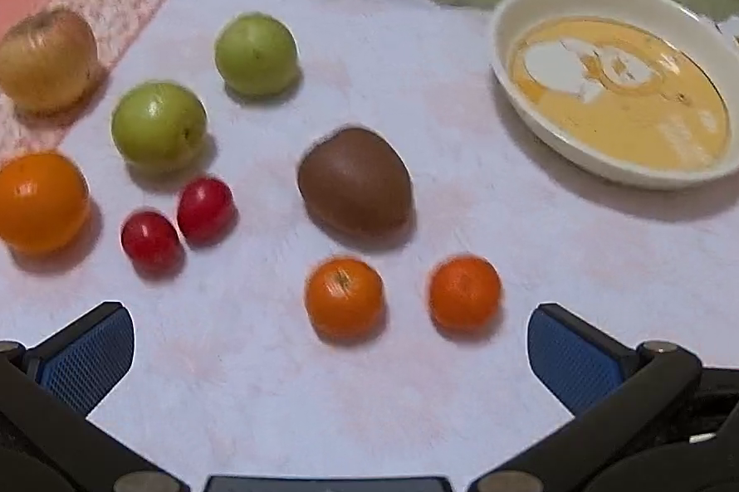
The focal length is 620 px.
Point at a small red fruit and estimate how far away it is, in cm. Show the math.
Position in the image: (203, 203)
Edges: (197, 179), (212, 240)
Apparent size = √((212 − 197)² + (240 − 179)²) = 63 px
Real size ≈ 3.2 cm
Depth = focal length × real size / apparent size = 620 × 3.2 / 63 = 31.5 cm
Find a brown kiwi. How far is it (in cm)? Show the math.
Position in the image: (356, 188)
Edges: (330, 136), (381, 237)
Apparent size = √((381 − 330)² + (237 − 136)²) = 113 px
Real size ≈ 5.7 cm
Depth = focal length × real size / apparent size = 620 × 5.7 / 113 = 31.3 cm
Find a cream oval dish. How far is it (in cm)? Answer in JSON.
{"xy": [619, 76], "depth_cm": 39.5}
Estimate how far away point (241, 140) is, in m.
0.373
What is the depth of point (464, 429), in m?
0.252
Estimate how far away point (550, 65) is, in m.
0.402
